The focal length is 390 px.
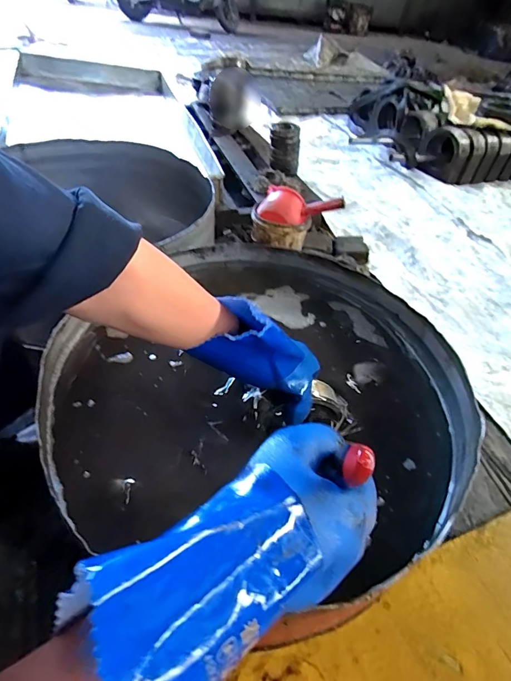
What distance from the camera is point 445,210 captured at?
5.991 ft

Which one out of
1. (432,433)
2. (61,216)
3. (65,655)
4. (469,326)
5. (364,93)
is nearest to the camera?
(65,655)

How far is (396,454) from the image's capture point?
0.53m

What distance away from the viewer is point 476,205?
1887mm

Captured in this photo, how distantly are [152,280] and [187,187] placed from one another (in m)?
0.79

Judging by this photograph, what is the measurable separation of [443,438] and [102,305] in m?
0.47

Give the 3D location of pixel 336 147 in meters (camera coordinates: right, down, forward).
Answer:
(0.460, -1.095, 2.239)

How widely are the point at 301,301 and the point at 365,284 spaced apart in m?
0.12

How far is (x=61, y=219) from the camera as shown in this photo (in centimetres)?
27.7

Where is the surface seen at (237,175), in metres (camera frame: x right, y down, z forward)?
(-0.076, -0.690, 1.647)

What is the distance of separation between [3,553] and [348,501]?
74.0cm

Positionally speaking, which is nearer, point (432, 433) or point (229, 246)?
point (432, 433)

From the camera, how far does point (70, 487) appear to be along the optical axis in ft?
1.48

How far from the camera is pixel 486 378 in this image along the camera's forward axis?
1.08m

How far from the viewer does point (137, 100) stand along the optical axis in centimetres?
242.9

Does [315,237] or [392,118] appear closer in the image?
[315,237]

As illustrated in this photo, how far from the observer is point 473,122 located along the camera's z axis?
1.99 m

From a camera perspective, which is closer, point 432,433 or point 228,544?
point 228,544

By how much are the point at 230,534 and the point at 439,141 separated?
2.33 m

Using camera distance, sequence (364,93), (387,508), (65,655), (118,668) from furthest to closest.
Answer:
(364,93)
(387,508)
(65,655)
(118,668)

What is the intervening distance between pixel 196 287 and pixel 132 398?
0.22m

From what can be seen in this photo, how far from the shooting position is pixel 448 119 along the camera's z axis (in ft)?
6.90

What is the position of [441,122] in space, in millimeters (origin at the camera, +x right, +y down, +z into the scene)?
(969, -1134, 2051)
